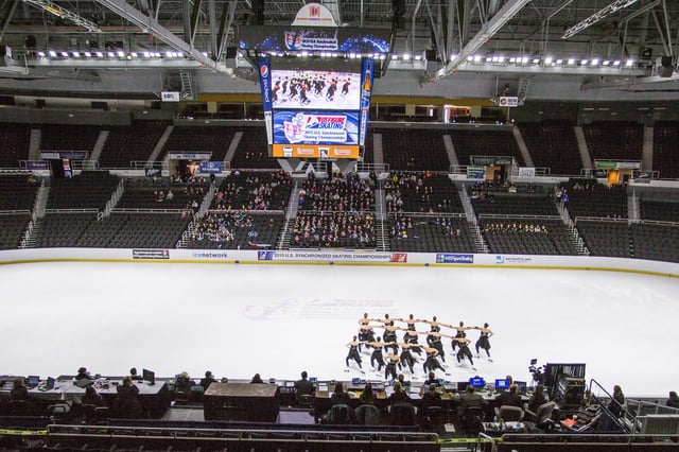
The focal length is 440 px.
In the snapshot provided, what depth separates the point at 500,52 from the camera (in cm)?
2636

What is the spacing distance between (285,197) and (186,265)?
26.7 ft

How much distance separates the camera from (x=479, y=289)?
19859mm

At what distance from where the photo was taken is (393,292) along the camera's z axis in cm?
1916

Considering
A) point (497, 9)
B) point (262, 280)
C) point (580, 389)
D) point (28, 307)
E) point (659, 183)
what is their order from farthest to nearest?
point (659, 183)
point (262, 280)
point (28, 307)
point (497, 9)
point (580, 389)

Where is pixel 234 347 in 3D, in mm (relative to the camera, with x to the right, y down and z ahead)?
(-3217, 3739, 13539)

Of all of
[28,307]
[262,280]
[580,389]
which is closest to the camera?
[580,389]

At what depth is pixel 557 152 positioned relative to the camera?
108ft

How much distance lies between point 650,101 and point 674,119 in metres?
2.65

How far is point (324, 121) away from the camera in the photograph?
47.6ft

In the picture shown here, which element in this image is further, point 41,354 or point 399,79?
point 399,79

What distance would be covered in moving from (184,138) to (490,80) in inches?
923

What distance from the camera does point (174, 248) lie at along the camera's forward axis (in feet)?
79.7

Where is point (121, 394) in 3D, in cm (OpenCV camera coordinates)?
(-401, 309, 809)

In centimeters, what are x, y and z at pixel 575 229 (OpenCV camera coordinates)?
(1411, 22, 2628)

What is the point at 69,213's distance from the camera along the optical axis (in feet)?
89.1

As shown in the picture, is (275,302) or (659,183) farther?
(659,183)

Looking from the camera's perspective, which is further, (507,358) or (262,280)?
(262,280)

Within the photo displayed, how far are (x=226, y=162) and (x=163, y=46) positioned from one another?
351 inches

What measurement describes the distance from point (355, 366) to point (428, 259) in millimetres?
12573

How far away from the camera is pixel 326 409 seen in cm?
849

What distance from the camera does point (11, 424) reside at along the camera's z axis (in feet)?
24.2

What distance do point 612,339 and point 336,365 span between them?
30.4ft
